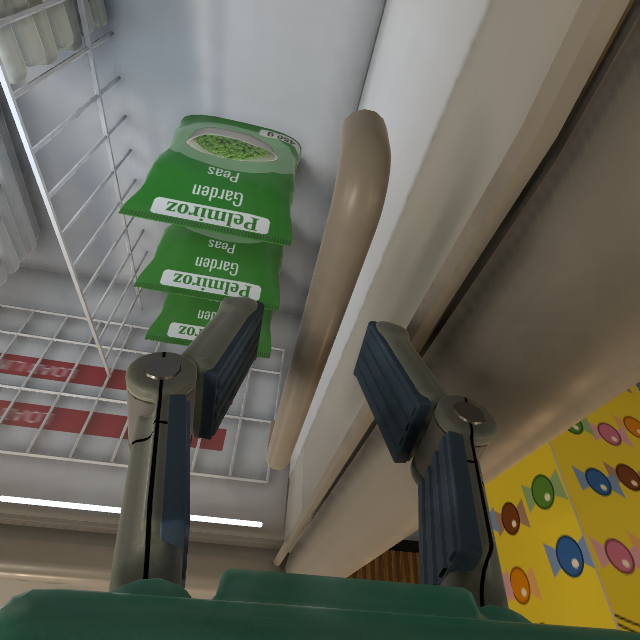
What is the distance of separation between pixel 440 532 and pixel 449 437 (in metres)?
0.021

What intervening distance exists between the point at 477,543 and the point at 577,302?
72mm

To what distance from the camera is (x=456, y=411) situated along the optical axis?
95mm

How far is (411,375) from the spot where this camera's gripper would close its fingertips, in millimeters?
34

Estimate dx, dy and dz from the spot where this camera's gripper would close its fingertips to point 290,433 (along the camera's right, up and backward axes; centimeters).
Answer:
(-1.0, -3.6, -3.5)

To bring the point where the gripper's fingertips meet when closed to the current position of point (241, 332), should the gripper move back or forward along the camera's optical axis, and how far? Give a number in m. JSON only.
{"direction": "back", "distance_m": 0.018}

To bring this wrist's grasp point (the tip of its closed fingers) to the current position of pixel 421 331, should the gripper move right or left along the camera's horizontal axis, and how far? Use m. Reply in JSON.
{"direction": "right", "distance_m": 0.042}

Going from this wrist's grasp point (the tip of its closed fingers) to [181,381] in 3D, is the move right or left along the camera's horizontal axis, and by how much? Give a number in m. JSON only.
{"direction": "left", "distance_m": 0.027}

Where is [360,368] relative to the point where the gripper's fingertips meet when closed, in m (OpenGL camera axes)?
(0.017, -0.006, -0.010)

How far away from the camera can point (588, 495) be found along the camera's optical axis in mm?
846

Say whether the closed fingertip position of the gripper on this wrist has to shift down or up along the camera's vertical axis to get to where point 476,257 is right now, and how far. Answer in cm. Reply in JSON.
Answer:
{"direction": "up", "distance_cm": 3.1}

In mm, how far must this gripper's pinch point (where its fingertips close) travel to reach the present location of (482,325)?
60

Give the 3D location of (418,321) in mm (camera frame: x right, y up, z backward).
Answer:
(38, -1, -150)

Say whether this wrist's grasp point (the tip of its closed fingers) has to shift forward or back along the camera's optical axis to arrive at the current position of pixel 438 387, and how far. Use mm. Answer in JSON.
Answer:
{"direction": "back", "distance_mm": 21}

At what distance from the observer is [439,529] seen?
0.076 meters

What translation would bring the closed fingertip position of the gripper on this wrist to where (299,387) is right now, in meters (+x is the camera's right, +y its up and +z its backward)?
(-0.004, -0.012, -0.009)

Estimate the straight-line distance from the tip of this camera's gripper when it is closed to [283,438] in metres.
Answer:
0.057

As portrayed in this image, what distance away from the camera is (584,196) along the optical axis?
0.322 ft

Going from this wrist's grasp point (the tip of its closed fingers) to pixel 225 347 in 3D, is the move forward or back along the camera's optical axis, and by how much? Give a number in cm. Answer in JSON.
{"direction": "back", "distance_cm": 2.6}

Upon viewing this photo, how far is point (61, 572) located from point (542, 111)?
60.4 cm
